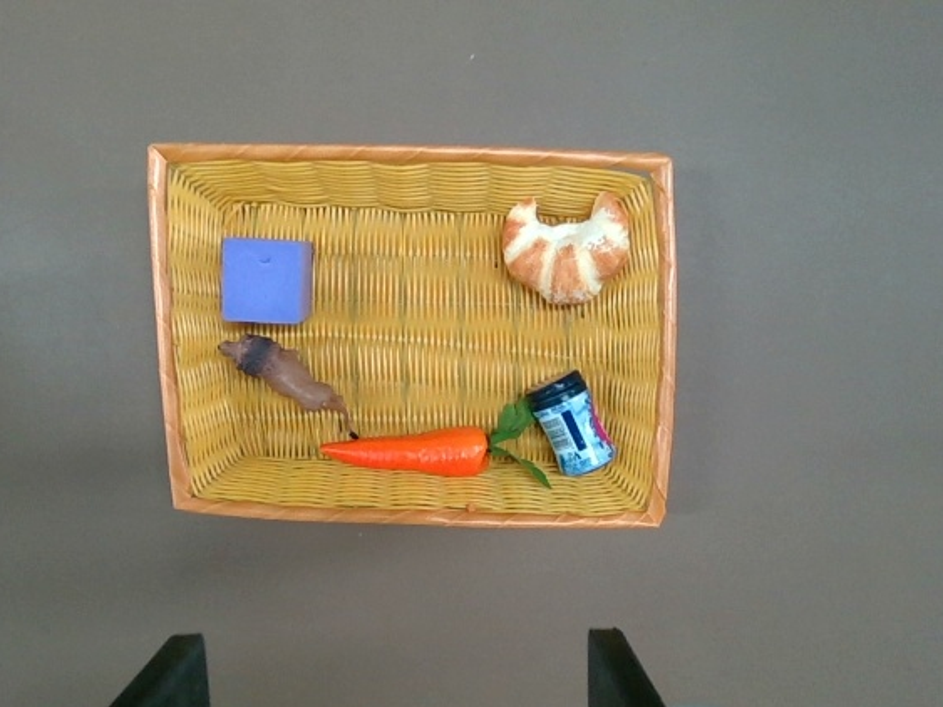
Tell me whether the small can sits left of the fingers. no
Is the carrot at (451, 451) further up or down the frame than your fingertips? up
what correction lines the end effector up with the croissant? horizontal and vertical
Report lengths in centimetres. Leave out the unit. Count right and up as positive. 10.9, 13.1
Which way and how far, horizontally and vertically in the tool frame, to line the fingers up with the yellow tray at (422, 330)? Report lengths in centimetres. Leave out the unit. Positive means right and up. -0.2, 7.7
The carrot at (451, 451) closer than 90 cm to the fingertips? yes
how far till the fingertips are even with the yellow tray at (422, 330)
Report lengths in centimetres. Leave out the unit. 40.3
